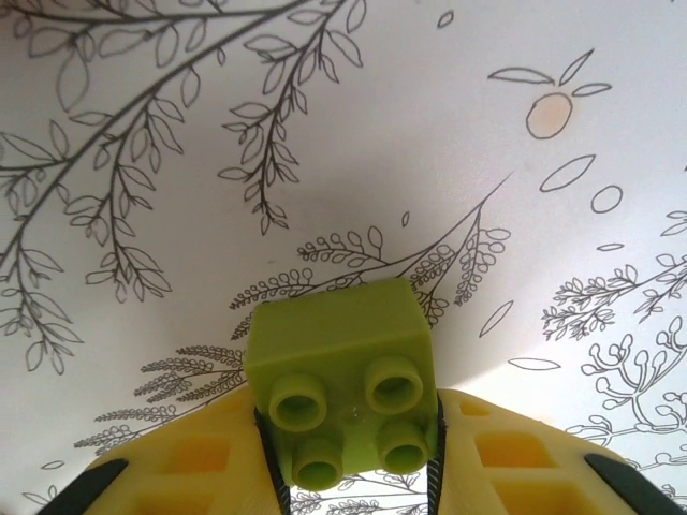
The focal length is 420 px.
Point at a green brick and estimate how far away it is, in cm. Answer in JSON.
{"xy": [339, 369], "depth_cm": 7.4}
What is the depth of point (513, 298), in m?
0.09
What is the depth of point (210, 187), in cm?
7.5
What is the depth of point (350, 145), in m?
0.07
